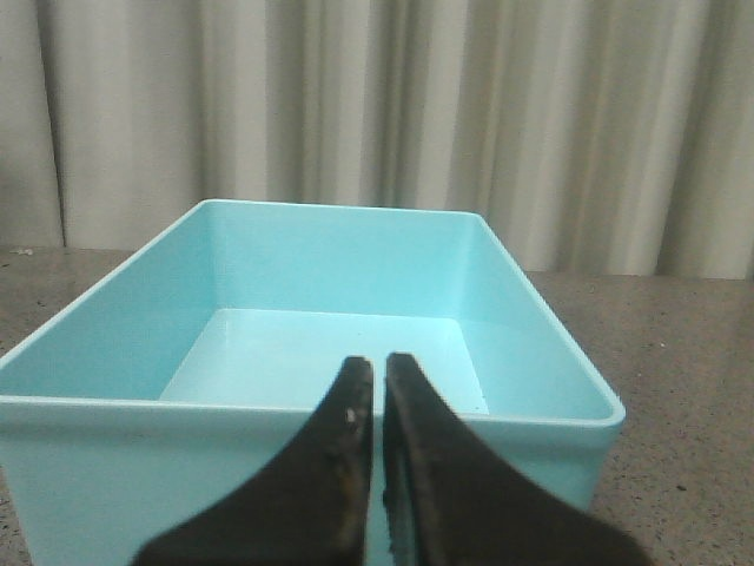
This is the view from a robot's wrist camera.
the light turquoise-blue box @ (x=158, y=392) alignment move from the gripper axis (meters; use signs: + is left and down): [0.140, 0.143]
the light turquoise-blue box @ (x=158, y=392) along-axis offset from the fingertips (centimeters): 23.2
